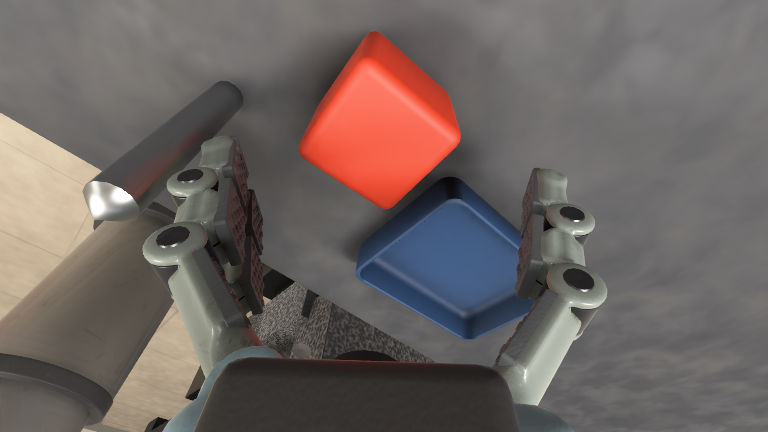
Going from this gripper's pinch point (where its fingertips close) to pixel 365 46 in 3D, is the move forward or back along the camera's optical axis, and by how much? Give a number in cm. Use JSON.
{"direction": "back", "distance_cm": 1.8}

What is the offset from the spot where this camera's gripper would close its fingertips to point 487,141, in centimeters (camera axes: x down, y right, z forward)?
(-2.7, 5.5, 3.7)

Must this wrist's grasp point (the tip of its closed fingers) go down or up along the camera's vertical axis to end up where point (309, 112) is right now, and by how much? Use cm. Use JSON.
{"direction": "up", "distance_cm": 4.0}

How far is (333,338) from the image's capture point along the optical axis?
625 millimetres

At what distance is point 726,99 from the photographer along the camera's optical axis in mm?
163

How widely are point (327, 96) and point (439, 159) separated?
56 mm

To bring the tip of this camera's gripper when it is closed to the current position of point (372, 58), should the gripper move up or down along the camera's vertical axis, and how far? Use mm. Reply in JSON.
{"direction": "up", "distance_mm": 40}

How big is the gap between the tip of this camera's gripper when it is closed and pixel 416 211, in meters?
0.05

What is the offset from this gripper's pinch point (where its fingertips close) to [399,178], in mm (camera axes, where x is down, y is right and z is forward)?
(-2, 5, -4)

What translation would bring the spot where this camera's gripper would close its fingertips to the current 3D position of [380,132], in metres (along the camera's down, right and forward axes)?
(-0.018, -0.003, -0.018)

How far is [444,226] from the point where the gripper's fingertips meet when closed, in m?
0.08

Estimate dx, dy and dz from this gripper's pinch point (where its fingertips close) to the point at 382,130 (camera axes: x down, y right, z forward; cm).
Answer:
(-1.8, -0.2, -1.8)

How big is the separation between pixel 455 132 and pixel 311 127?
56 millimetres

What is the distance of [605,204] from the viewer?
207mm

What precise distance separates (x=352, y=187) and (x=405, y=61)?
2.31 inches

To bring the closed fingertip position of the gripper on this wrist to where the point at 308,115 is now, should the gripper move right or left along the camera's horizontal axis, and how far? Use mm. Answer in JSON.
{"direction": "left", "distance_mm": 42}

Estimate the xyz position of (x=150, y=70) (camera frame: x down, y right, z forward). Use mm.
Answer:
(-72, -116, 165)

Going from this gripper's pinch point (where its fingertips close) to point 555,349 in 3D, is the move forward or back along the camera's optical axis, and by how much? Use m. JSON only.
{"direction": "back", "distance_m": 0.064}

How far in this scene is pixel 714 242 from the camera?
223 millimetres

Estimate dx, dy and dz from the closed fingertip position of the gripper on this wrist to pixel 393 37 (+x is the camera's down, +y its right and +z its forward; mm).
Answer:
(-67, 3, 6)
